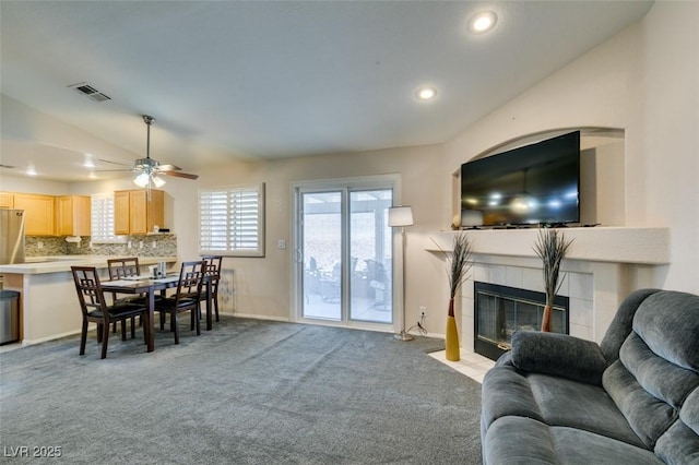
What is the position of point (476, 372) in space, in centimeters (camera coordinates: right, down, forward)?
(117, 129, 293)

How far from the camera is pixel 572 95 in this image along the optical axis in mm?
2461

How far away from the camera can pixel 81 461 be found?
5.81 feet

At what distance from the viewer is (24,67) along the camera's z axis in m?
3.05

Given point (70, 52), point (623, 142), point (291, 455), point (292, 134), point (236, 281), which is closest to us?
point (291, 455)

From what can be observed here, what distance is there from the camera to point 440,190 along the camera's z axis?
4.07 m

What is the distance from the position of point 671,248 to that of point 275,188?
436cm

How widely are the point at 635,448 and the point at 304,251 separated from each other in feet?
13.2

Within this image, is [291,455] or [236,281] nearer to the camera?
[291,455]

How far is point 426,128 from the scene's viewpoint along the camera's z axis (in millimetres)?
3689

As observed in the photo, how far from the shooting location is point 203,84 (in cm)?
310

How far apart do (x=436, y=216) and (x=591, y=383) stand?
8.41 ft

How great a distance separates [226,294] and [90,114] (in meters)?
3.02

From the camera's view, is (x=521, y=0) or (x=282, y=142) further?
(x=282, y=142)

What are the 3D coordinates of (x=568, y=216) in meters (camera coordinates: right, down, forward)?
(1.63, -0.12, 2.37)

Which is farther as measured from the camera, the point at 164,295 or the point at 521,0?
the point at 164,295

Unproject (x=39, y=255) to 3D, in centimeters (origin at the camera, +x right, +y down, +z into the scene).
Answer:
(-620, 47, 638)

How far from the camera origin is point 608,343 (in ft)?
5.76

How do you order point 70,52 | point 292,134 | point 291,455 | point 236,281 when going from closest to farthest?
1. point 291,455
2. point 70,52
3. point 292,134
4. point 236,281

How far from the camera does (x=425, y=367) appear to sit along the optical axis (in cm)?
305

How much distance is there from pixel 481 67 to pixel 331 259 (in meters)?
2.98

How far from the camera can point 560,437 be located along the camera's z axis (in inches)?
48.5

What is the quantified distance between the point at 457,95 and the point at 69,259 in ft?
22.4
